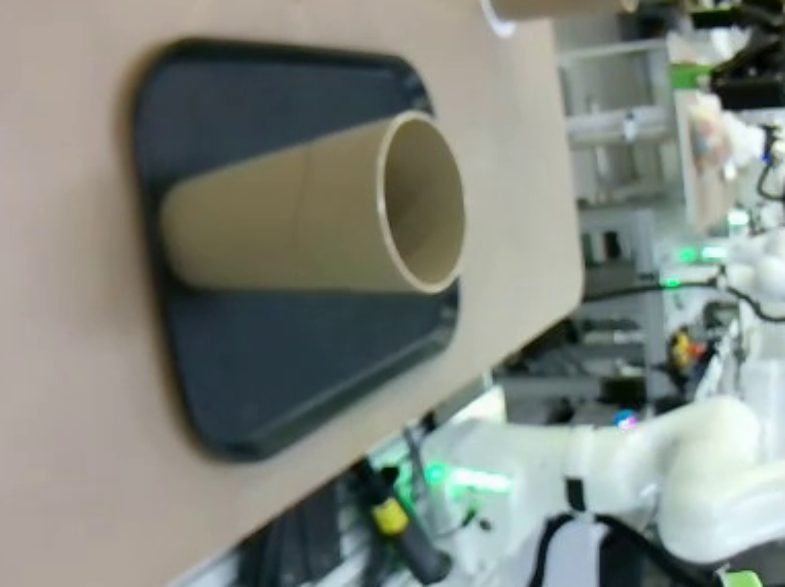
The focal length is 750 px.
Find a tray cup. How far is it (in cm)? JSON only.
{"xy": [318, 206], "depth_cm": 33.3}
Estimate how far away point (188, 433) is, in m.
0.421
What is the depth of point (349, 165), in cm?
32.7
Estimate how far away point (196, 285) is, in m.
0.414
